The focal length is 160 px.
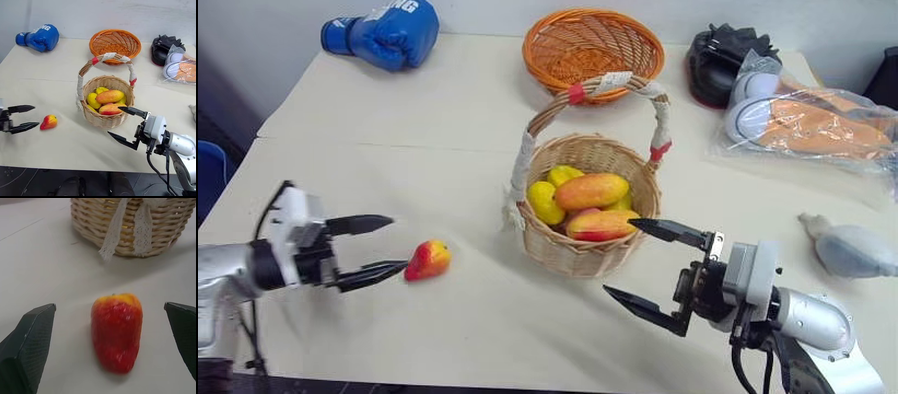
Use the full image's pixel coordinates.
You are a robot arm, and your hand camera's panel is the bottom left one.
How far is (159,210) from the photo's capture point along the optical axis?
0.626 feet

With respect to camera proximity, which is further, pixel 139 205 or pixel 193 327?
pixel 139 205

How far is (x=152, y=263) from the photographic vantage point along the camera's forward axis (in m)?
0.242

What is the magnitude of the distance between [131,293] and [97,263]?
2.62 inches

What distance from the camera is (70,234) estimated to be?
0.903 ft

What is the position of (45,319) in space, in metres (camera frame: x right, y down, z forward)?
(-0.027, 0.012, 0.081)

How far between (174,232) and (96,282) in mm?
127

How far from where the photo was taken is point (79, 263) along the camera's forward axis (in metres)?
0.227

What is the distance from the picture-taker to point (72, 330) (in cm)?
15.3

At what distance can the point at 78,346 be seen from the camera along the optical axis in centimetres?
14.3

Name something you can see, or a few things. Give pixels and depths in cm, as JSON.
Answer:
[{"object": "fruit", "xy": [117, 330], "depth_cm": 12.8}]

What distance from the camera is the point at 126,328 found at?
0.417 feet

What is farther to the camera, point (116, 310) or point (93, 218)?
point (93, 218)

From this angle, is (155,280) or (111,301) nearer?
(111,301)

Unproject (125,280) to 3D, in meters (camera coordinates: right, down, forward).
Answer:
(0.036, -0.021, 0.214)

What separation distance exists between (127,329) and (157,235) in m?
0.151

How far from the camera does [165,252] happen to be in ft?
0.866

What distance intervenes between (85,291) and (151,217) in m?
0.121
